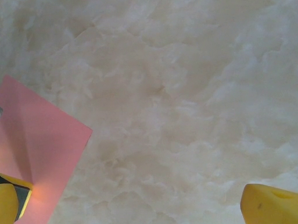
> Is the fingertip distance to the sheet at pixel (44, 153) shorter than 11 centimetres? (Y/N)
N.
